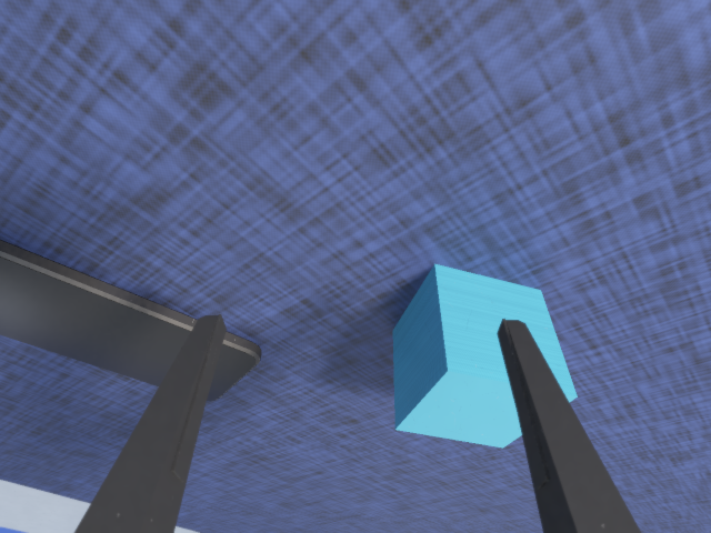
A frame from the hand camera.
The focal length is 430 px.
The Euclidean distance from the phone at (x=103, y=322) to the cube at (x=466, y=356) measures 18 cm.
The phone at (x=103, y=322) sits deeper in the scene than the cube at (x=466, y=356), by 6 cm.
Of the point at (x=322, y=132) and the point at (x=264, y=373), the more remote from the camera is the point at (x=264, y=373).
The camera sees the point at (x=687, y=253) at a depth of 18 cm.
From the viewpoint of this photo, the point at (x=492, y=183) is 16 cm away.
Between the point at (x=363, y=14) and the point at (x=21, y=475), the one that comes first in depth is the point at (x=363, y=14).
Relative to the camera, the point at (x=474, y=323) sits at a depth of 17 cm.
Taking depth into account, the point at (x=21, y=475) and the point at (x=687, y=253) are 58 cm apart.
